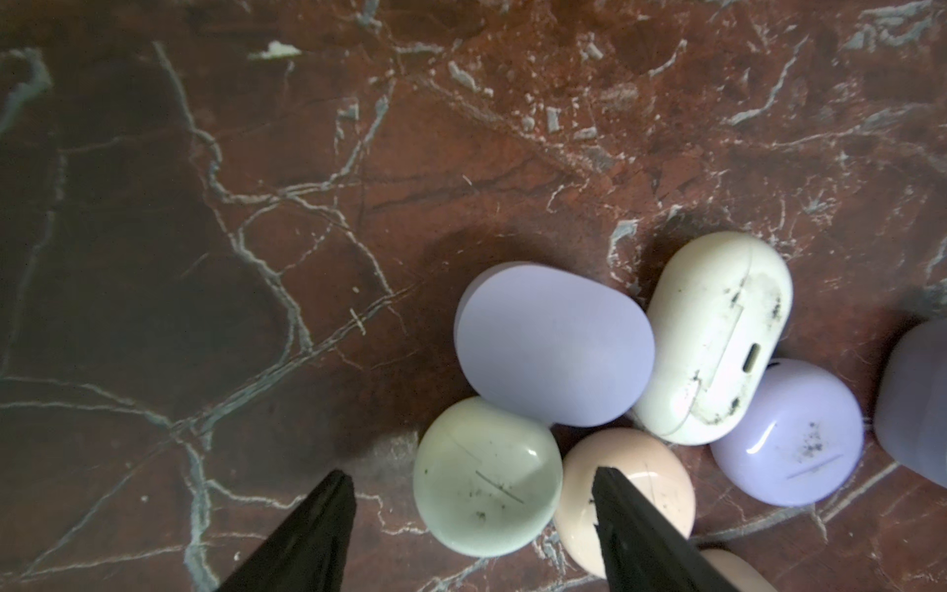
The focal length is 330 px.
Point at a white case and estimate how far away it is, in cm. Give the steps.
Pixel: (718, 311)
Edges: (666, 439), (749, 235)
Span in the image = √((749 - 666)² + (439 - 235)²) = 220 px
Actual span ≈ 6.5 cm
Depth = focal length · actual span / span in the image = 330 · 6.5 / 220 = 9.8 cm
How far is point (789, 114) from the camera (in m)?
0.117
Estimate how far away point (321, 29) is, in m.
0.098
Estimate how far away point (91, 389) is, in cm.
10.6
